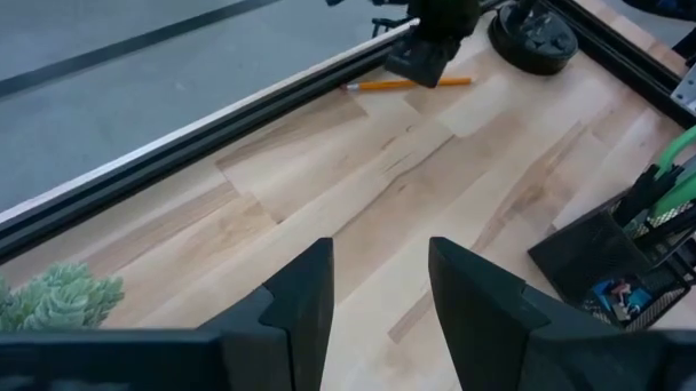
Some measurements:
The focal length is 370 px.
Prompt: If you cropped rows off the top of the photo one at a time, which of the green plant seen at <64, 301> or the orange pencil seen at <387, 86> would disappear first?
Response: the orange pencil

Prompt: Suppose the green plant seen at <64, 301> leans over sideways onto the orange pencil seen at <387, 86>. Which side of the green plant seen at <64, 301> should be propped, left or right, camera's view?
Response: right

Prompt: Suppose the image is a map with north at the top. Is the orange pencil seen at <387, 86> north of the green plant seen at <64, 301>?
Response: yes

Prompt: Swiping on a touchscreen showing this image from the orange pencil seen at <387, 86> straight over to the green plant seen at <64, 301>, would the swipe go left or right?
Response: left

